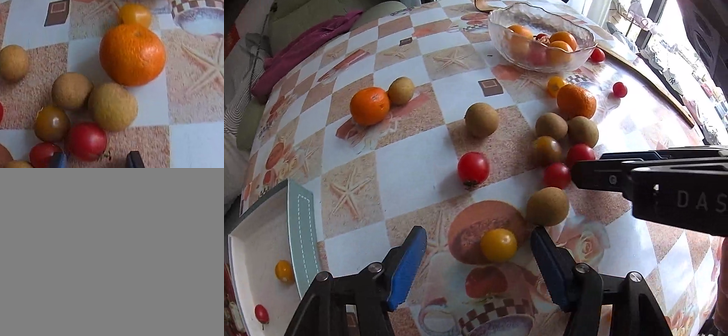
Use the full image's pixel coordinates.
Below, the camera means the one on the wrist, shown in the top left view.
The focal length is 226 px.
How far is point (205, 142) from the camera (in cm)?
11.8
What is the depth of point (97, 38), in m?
0.155
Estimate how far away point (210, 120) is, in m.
0.120
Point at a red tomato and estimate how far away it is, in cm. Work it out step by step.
Location: (86, 141)
Opposite edges: (68, 132), (105, 150)
Apparent size = sqrt((105 - 68)**2 + (150 - 132)**2) = 41 px
Actual size ~ 2.3 cm
Distance = focal length * actual size / apparent size = 226 * 2.3 / 41 = 12.7 cm
